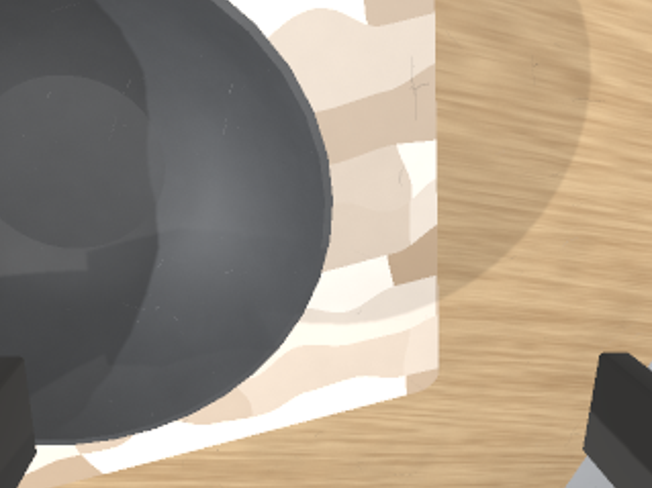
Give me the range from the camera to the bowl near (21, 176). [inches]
approximately 9.5 inches
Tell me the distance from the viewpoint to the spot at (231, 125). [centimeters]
approximately 23.7 centimeters
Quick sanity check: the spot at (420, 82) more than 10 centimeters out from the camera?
yes
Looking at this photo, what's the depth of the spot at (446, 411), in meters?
approximately 0.397 meters
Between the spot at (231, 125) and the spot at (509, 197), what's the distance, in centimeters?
approximately 15.9 centimeters
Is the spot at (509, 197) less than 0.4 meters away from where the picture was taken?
yes
